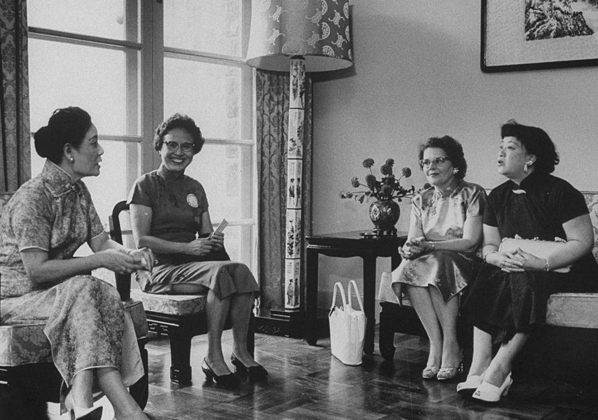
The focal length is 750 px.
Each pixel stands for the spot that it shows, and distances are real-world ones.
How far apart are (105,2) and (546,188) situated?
8.13 ft

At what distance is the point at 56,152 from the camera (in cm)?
270

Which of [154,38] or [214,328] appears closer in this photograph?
[214,328]

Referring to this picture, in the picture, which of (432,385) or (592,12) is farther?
(592,12)

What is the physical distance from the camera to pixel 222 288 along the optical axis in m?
3.24

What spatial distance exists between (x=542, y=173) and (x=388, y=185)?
0.87m

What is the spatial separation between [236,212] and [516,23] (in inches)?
79.7

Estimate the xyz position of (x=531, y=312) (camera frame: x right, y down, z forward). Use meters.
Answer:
(0.93, 0.41, 3.04)

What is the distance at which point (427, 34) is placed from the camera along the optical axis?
176 inches

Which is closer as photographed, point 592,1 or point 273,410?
point 273,410

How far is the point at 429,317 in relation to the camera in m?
3.44

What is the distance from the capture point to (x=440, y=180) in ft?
11.9

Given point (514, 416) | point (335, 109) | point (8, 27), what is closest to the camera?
point (514, 416)

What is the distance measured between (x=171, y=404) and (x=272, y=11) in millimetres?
2201

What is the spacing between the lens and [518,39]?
13.5ft

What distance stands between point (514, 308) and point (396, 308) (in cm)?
70

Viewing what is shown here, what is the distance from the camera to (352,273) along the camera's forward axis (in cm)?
490

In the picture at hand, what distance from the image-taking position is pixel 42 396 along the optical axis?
8.23 feet

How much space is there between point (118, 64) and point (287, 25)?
3.14 ft

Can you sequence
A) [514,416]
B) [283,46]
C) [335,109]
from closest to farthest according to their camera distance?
1. [514,416]
2. [283,46]
3. [335,109]

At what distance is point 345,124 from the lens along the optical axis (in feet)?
15.9

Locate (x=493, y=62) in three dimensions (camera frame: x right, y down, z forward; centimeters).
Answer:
(109, -83, 421)

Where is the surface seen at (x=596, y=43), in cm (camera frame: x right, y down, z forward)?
(152, -85, 385)
